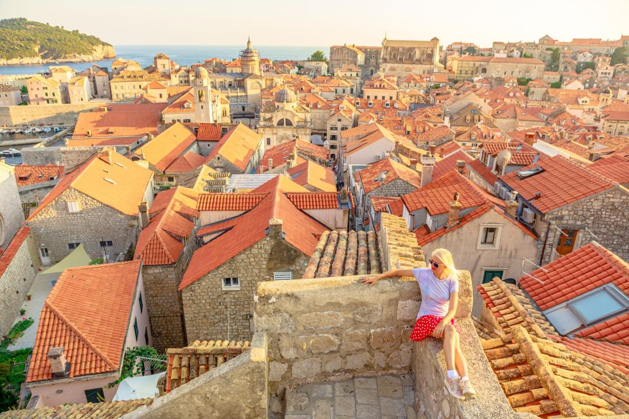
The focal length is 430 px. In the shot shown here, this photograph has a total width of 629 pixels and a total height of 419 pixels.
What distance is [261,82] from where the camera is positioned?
77.4m

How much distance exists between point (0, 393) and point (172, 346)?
232 inches

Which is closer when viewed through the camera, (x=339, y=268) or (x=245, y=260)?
(x=339, y=268)

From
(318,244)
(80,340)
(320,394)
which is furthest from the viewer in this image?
(80,340)

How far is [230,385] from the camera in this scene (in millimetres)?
4504

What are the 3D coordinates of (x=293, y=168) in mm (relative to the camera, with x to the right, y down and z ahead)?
(-1503, -2983, 31125)

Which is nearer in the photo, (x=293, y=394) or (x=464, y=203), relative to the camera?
(x=293, y=394)

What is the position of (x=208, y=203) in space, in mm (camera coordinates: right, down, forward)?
(-4431, -259, 17781)

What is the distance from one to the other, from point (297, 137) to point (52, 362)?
40.8m

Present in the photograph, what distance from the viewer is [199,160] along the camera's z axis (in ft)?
126

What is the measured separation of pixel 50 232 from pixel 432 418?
23.0 meters

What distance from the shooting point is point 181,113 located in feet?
178

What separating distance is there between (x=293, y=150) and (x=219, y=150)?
20.4 feet

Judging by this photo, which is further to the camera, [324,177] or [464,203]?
[324,177]

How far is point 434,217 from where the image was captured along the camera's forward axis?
1396 centimetres

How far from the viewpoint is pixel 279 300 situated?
4859 millimetres

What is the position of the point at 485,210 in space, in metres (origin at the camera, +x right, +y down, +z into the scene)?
(5.19, 0.03, 13.00)

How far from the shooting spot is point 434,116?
5906 centimetres

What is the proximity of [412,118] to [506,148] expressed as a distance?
4098cm

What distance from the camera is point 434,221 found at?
1399cm

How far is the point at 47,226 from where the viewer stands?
21.8m

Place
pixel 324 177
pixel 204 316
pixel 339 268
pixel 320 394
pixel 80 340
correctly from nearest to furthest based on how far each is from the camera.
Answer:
1. pixel 320 394
2. pixel 339 268
3. pixel 80 340
4. pixel 204 316
5. pixel 324 177

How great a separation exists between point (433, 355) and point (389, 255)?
1.89 m
